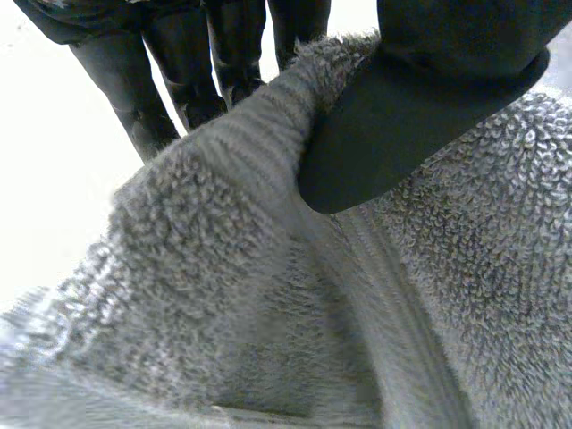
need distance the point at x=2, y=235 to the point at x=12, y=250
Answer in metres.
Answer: 0.032 m
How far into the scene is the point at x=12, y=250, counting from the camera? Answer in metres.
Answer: 0.588 m
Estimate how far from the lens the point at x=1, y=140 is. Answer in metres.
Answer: 0.599 m
